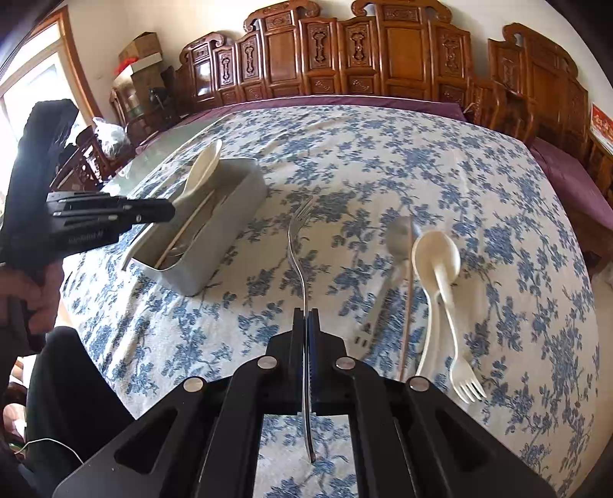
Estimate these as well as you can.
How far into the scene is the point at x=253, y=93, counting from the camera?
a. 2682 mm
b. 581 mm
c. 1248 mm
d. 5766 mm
c. 1248 mm
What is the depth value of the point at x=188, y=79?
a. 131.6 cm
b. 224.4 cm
a. 131.6 cm
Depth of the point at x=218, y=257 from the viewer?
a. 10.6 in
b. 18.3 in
a. 10.6 in
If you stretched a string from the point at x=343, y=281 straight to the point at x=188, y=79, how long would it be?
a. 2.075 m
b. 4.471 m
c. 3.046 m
a. 2.075 m
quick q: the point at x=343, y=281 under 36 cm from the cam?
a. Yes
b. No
a. Yes
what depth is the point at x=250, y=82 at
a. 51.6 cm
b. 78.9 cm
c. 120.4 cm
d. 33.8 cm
c. 120.4 cm
